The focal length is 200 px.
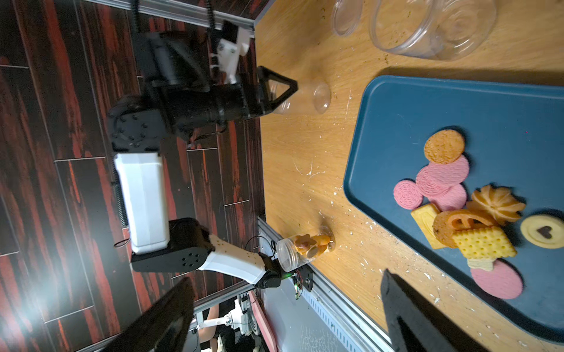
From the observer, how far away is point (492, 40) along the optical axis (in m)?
0.21

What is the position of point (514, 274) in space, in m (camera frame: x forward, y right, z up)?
(0.214, 0.249, -0.102)

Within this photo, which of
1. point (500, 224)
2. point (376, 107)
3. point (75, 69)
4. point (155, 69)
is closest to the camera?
point (500, 224)

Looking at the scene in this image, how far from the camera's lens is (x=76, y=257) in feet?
2.05

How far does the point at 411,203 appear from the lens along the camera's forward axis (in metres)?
0.30

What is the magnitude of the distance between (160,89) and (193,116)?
50mm

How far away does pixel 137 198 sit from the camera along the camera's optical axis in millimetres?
312

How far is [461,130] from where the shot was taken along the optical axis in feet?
0.79

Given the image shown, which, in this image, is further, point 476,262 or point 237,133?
point 237,133

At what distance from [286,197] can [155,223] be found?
1.268 ft

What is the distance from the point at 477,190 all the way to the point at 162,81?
0.42 metres

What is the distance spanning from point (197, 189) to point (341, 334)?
642 mm

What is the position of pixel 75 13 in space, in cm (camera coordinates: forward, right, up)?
(55.2, -59.0, 42.0)

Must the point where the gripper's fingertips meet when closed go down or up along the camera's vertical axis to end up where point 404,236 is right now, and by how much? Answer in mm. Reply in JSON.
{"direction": "down", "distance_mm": 43}

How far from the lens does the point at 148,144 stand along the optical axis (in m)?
0.29

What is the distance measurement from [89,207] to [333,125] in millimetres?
778

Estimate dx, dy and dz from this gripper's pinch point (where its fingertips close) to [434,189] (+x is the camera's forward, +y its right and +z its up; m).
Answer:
(0.169, 0.200, 0.031)

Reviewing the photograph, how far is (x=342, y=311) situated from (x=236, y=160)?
612mm

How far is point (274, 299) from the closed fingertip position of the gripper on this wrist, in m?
0.90

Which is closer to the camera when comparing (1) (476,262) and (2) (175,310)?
(2) (175,310)

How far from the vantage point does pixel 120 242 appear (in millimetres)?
669

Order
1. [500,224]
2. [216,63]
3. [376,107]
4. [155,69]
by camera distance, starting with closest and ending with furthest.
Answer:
[500,224], [155,69], [216,63], [376,107]

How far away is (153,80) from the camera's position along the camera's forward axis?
0.867ft

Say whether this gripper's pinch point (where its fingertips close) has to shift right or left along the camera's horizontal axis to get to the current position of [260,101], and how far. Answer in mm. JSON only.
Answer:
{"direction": "left", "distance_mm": 41}

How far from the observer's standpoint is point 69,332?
64.3 cm

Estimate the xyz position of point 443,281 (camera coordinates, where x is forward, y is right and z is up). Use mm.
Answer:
(281, 226, -143)

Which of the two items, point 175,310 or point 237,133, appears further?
point 237,133
